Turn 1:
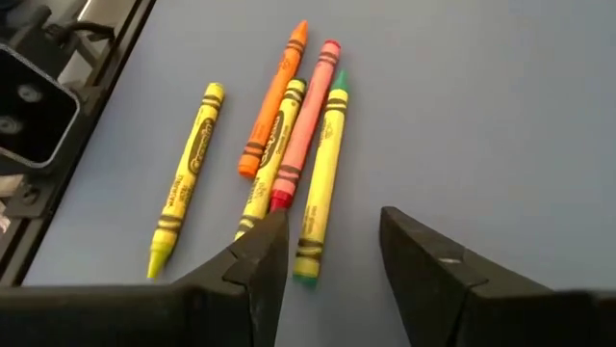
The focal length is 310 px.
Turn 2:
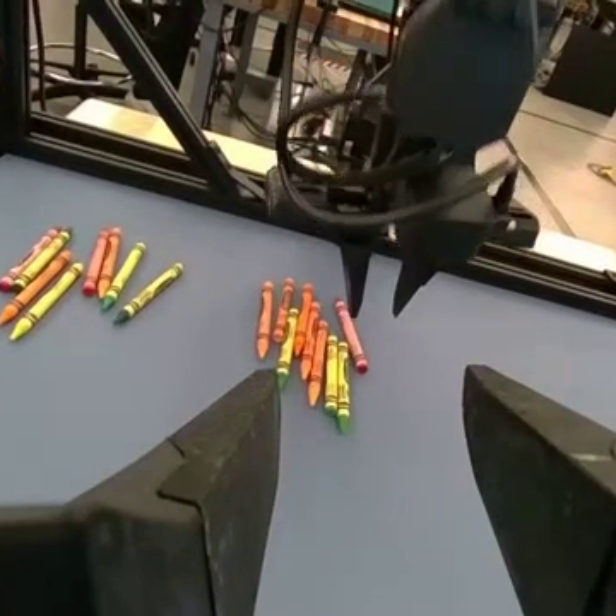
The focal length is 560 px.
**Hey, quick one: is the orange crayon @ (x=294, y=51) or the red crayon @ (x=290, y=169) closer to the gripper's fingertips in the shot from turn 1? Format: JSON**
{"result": "red crayon"}

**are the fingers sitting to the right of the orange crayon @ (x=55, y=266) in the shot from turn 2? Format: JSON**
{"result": true}

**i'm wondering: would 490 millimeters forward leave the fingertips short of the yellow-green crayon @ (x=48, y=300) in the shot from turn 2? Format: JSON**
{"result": false}

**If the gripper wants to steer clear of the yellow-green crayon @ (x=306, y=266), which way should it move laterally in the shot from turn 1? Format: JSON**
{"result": "right"}

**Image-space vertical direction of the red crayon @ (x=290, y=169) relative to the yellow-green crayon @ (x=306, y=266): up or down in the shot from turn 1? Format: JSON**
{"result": "up"}

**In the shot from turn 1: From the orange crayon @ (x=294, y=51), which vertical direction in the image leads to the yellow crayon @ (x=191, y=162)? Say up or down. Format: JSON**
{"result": "down"}

